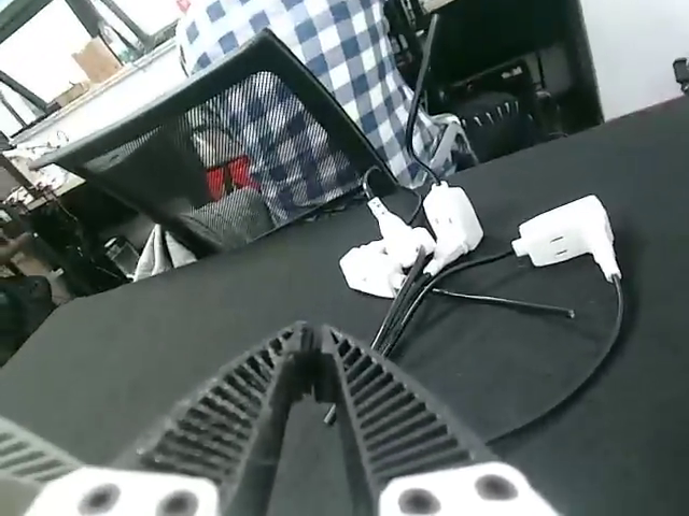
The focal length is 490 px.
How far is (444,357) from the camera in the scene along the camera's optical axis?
11.80 inches

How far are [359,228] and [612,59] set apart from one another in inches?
35.90

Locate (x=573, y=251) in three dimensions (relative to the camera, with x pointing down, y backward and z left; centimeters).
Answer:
(-0.1, -30.0, -14.4)

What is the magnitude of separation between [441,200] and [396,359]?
0.12 meters

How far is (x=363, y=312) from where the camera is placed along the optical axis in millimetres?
370

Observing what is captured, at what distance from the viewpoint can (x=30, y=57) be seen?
184.0 cm

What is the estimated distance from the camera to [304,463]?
0.29m

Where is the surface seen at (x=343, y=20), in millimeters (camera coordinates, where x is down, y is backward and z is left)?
(-309, -654, -7)

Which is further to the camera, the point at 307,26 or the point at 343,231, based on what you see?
the point at 307,26

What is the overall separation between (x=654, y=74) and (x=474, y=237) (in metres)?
0.99

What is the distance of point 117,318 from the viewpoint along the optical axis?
0.60 meters

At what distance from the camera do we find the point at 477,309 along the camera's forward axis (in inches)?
12.39

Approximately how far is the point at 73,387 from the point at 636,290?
1.742 ft

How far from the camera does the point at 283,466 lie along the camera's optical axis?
301mm

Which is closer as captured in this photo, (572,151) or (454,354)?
(454,354)

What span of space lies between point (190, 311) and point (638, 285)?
411mm

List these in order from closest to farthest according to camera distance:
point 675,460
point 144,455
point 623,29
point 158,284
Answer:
point 144,455, point 675,460, point 158,284, point 623,29

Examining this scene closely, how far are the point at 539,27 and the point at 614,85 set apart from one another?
0.739 ft

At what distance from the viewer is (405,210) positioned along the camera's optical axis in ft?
1.47

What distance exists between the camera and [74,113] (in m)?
1.76

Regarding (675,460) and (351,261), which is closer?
(675,460)

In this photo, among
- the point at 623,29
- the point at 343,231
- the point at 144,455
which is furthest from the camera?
the point at 623,29

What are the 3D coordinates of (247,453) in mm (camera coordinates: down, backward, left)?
(35, -85, 16)
